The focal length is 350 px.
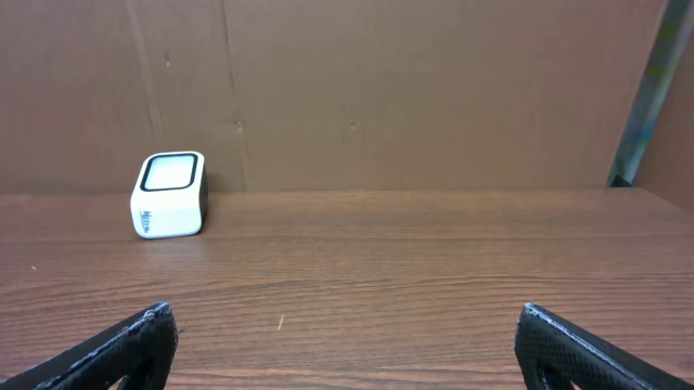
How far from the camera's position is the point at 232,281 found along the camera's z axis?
411 mm

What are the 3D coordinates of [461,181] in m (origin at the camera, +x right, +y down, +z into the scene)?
(0.219, -0.022, 0.654)

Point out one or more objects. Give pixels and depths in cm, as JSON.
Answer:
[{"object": "brown cardboard wall", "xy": [435, 98], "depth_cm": 59.1}, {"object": "scanner", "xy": [169, 194], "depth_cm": 48.4}]

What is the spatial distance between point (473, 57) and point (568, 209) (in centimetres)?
29.7

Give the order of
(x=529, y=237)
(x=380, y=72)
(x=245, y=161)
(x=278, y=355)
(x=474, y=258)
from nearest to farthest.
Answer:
1. (x=278, y=355)
2. (x=474, y=258)
3. (x=529, y=237)
4. (x=380, y=72)
5. (x=245, y=161)

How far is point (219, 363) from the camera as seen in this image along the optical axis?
11.99 inches

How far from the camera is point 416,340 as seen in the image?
1.080 ft

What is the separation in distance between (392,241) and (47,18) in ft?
2.026

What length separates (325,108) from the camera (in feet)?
1.952

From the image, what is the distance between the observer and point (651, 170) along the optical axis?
63.9cm

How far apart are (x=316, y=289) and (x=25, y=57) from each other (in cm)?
59.6

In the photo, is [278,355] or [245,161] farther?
[245,161]

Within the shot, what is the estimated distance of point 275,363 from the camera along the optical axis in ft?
1.003

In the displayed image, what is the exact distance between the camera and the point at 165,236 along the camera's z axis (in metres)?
0.497

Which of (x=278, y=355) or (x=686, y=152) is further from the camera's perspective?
(x=686, y=152)

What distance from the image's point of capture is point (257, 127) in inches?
23.86

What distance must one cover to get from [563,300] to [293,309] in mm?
292

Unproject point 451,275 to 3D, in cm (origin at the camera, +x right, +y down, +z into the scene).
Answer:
(12.9, 9.8, 41.9)
